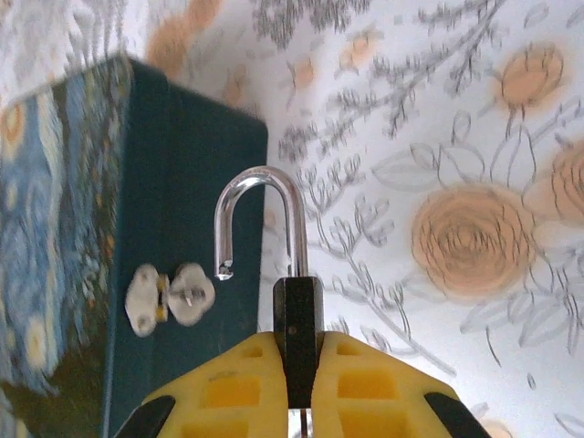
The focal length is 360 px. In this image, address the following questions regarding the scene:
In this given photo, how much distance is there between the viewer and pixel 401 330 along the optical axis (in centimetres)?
13.4

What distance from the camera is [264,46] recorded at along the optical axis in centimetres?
18.5

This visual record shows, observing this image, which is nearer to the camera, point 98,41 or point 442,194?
point 442,194

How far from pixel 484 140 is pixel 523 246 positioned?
0.038 m

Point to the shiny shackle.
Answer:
(259, 180)

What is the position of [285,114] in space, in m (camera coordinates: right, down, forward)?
(-0.004, -0.051, 0.174)

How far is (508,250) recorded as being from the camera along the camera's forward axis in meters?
0.116

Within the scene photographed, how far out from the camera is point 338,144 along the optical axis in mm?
155

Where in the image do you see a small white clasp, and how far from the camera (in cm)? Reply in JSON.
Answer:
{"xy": [171, 296], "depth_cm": 13.2}

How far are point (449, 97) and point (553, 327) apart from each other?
84 mm

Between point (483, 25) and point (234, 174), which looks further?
point (234, 174)

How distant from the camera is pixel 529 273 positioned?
0.112 metres

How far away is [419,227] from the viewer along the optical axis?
0.436 feet

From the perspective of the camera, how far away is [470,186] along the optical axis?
12.4 cm

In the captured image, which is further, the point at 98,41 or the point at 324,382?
the point at 98,41

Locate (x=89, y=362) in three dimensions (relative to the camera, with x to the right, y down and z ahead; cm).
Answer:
(-7.0, 4.9, 12.0)

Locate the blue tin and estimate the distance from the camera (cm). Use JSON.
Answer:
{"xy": [183, 182], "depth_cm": 13.7}

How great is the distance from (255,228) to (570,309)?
0.124 metres

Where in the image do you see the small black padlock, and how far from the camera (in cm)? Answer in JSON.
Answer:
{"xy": [298, 315], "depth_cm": 8.5}

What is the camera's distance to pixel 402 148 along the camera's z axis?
139 millimetres

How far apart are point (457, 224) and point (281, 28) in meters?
0.129
